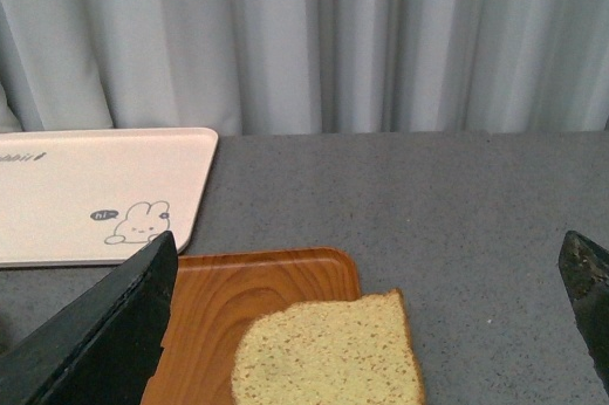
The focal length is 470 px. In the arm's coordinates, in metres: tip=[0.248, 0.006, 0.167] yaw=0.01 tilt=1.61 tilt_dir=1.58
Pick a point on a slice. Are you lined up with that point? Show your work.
Slice: at (330, 363)
Going straight down, the gripper lands: below the image
Gap right in the image ≈ -0.007 m
Gap up in the image ≈ 0.158 m
Image right, in the arm's axes = (cos(yaw), sin(yaw)) = (cos(0.01), sin(0.01)) = (1.000, 0.010)
Image up, in the arm's axes = (-sin(yaw), cos(yaw)) = (-0.010, 1.000)
Move = gap right * image right + gap up * image up = -0.007 * (1.000, 0.010) + 0.158 * (-0.010, 1.000) = (-0.009, 0.158) m
Goal = tip + move = (0.248, 0.006) + (-0.009, 0.158) = (0.239, 0.164) m
Distance to move = sqrt((-0.009)^2 + 0.158^2) = 0.158 m
Lined up (within 0.02 m)? 0.158 >= 0.02, so no
